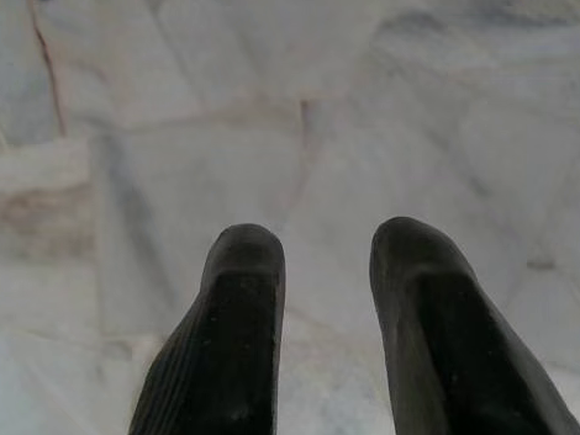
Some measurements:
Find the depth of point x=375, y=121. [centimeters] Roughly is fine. Approx. 68 centimeters.
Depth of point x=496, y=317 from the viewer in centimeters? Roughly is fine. Approx. 7 centimeters.
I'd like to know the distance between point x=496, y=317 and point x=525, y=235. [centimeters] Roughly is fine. Approx. 62 centimeters.
